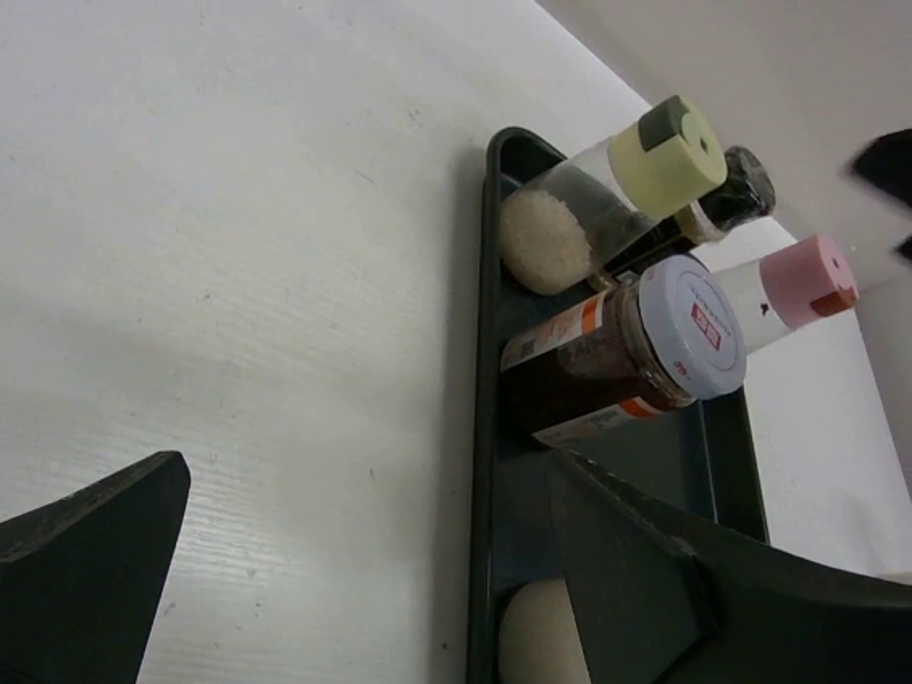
Can you tell me which is farther away, the pink cap located at (x=809, y=283) or the tan cap located at (x=665, y=157)?
Answer:
The pink cap.
Test: the pink cap located at (x=809, y=283) width greater than 20 mm? Reply YES or NO.
Answer:
YES.
Which is at less depth: the rimmed glossy black tray or the pale lid located at (x=691, y=326)?
Answer:
The pale lid.
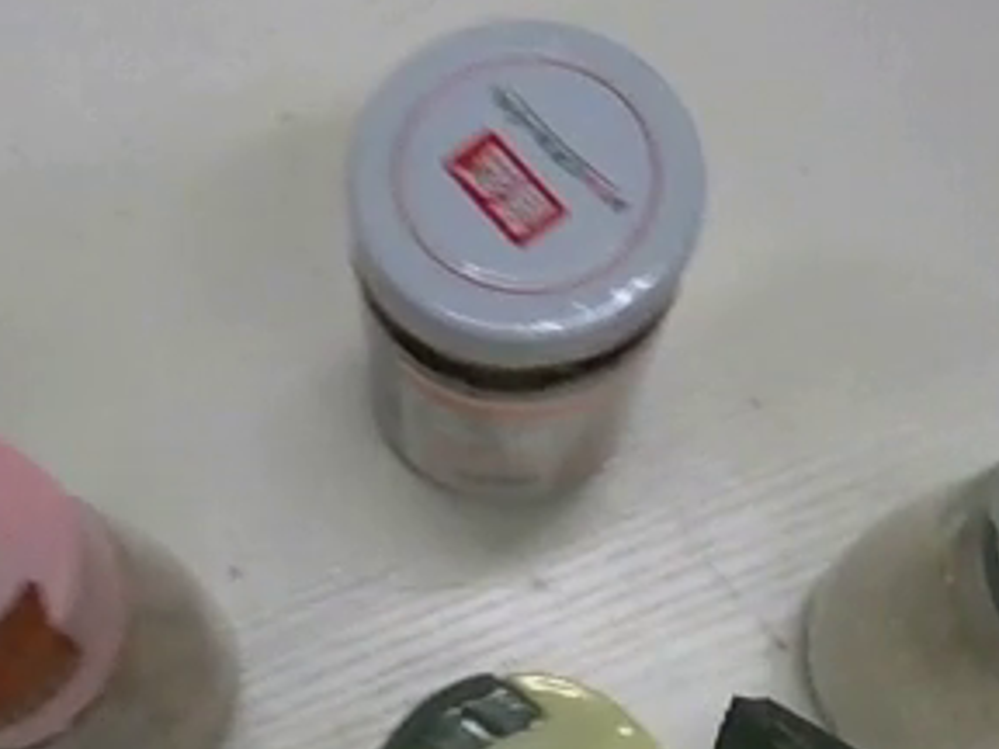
Test: the pale lid located at (x=528, y=185) width greater than 20 mm? Reply YES or NO.
Answer:
YES.
